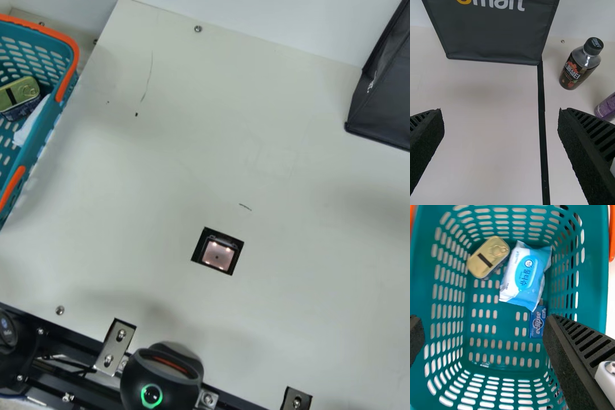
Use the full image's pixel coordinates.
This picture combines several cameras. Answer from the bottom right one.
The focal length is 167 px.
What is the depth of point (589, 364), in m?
0.072
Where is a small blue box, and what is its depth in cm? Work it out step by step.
Position in the image: (538, 324)
Edge pixels: (537, 337), (538, 305)
Span in pixels = √((538 - 537)² + (337 - 305)²) = 32 px
Actual span ≈ 7.3 cm
Distance from the camera = focal length · actual span / span in pixels = 167 · 7.3 / 32 = 38.1 cm
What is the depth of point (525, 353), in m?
0.399
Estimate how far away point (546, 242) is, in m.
0.375
